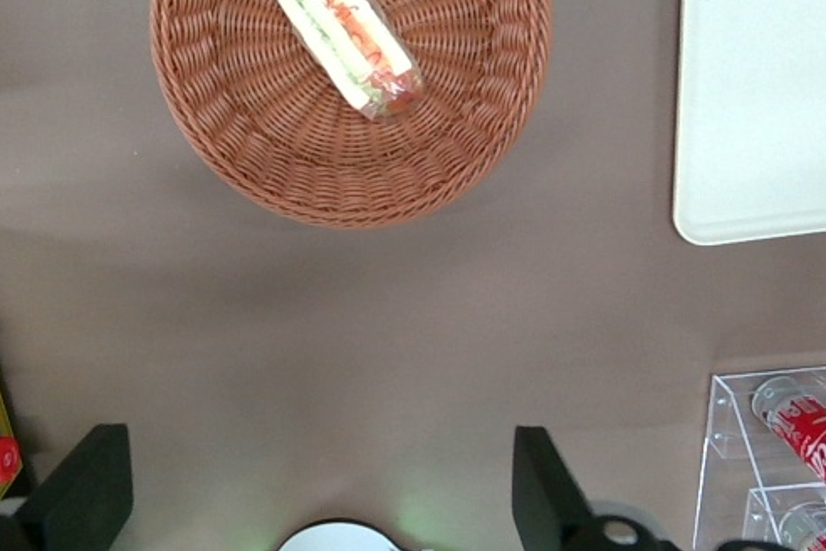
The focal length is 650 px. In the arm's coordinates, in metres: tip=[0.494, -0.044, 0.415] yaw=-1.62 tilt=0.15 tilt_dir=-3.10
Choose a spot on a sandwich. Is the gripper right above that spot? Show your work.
Sandwich: pixel (341, 24)
Going straight down, the gripper lands at: (350, 141)
Gap right in the picture ≈ -0.002 m
Gap up in the picture ≈ 0.095 m
Picture right, in the arm's axes = (cos(yaw), sin(yaw)) = (cos(-1.62), sin(-1.62)) = (-0.049, -0.999)
Picture up, in the arm's axes = (-sin(yaw), cos(yaw)) = (0.999, -0.049)
Move = gap right × picture right + gap up × picture up = -0.002 × (-0.049, -0.999) + 0.095 × (0.999, -0.049) = (0.095, -0.003) m
New position = tip + move = (0.494, -0.044) + (0.095, -0.003) = (0.589, -0.047) m
Length of the move = √(0.095² + (-0.003)²) = 0.095 m
Lined up (within 0.02 m)? 0.095 ≥ 0.02, so no
